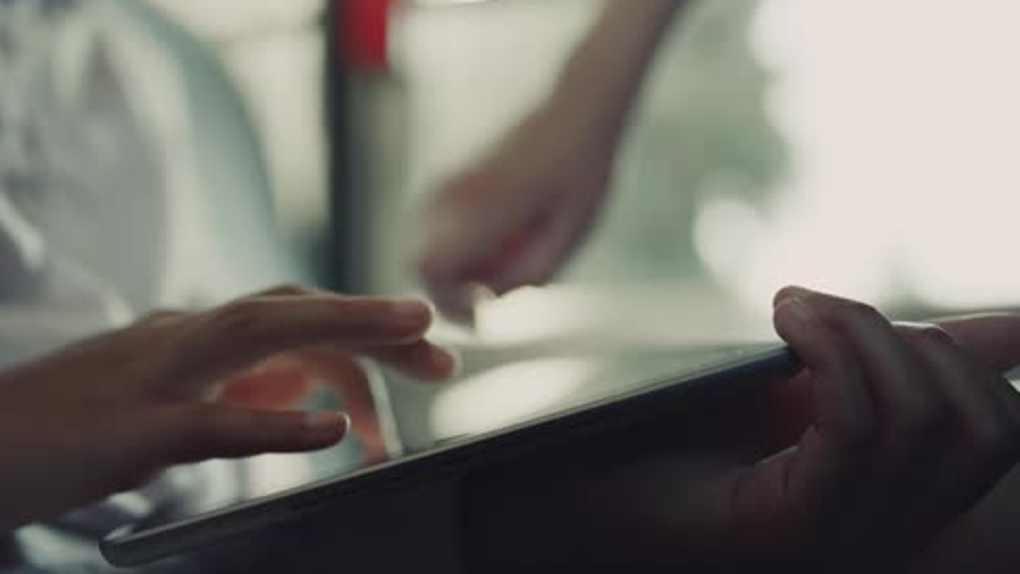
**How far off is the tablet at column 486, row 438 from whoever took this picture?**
Maybe 34.8 cm.

